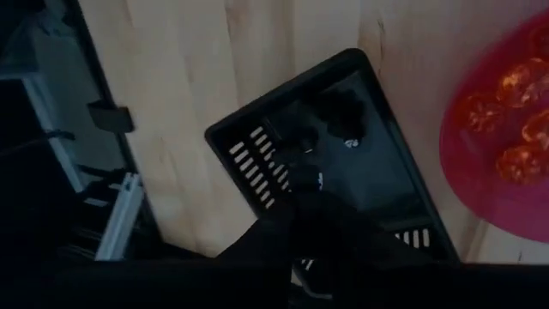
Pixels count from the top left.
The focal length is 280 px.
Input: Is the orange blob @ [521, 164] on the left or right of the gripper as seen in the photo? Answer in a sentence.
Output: For alignment with the orange blob @ [521, 164], the direction of travel is right.
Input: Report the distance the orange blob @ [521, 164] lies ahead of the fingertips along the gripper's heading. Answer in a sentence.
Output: Looking down the gripper's axis, the fingertips are behind the orange blob @ [521, 164] by 0.053 m.
